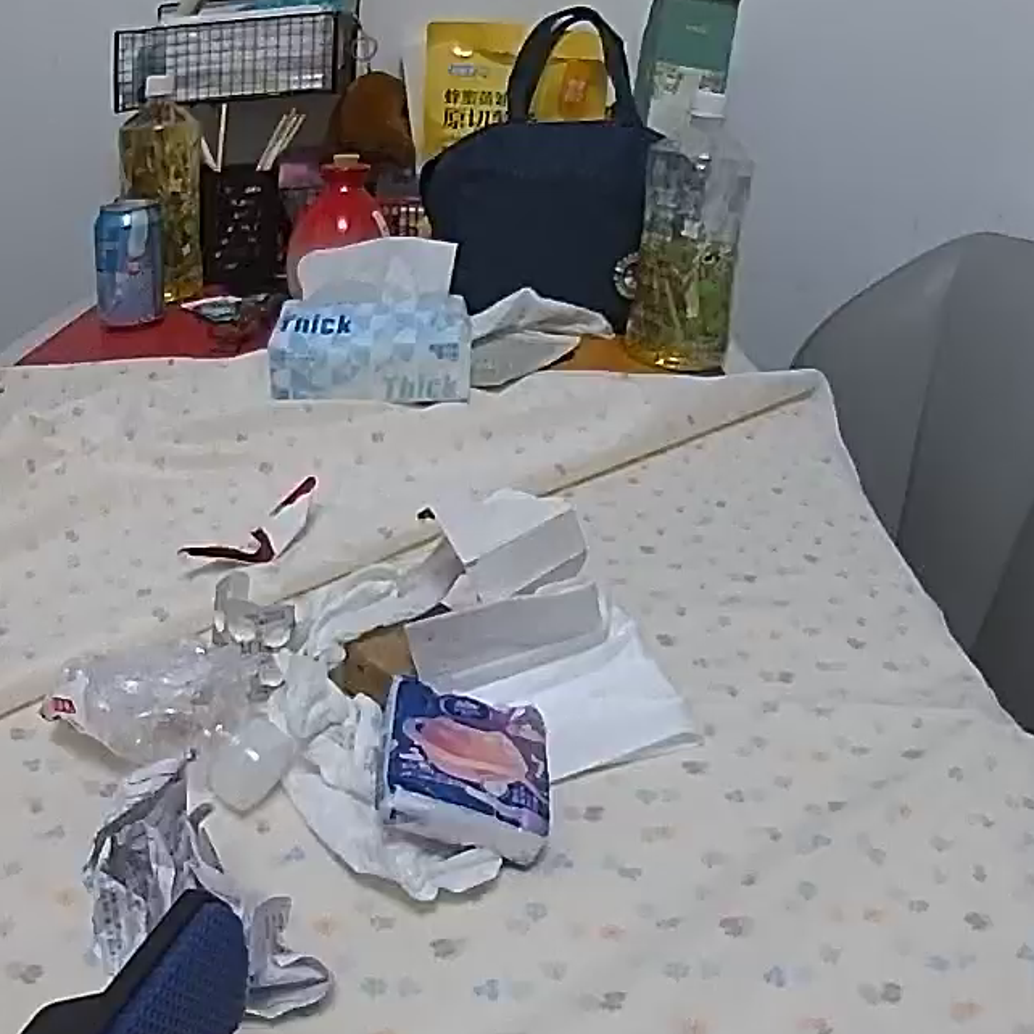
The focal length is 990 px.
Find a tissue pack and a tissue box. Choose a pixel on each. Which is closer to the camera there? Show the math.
Tissue pack: at (466, 775), depth ≈ 30.9 cm
Tissue box: at (395, 345), depth ≈ 62.1 cm
Compare the depths: 30.9 < 62.1
Closer to the camera: tissue pack
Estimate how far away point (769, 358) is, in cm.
125.5
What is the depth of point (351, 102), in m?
0.958
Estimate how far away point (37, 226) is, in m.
1.016
